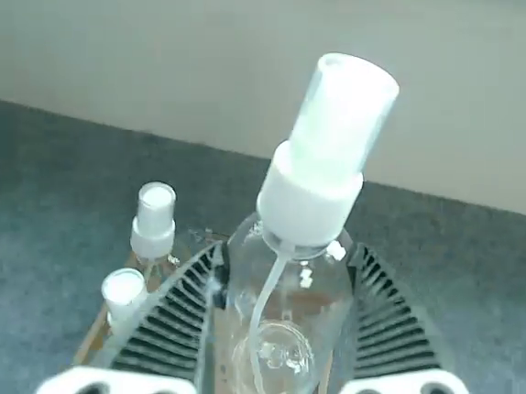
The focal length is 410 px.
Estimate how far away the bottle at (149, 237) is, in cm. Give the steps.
Real span ~ 2.5 cm
Opposite edges: (130, 242), (174, 231)
Apparent span = sqrt((174 - 130)**2 + (242 - 231)**2) = 45 px
Depth = focal length * real span / apparent span = 410 * 2.5 / 45 = 22.8 cm
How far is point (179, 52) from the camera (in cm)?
37.5
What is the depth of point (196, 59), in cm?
37.5
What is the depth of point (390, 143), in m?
0.390
